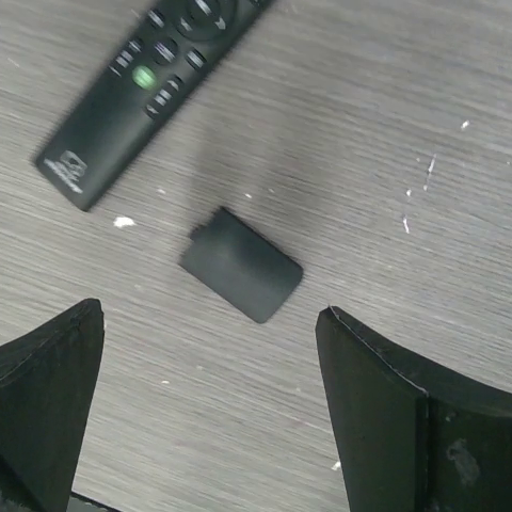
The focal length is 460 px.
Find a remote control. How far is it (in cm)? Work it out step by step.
Pixel: (188, 31)
Endpoints: (116, 52), (177, 106)
Size in pixels = √((177 − 116)² + (106 − 52)²) = 81 px
Physical size ≈ 3.6 cm
Depth = focal length × physical size ÷ size in pixels = 460 × 3.6 ÷ 81 = 20.4 cm
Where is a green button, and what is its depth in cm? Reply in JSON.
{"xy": [144, 79], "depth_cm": 20.9}
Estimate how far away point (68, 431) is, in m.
0.114
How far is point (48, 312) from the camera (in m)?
0.271
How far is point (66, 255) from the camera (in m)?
0.259
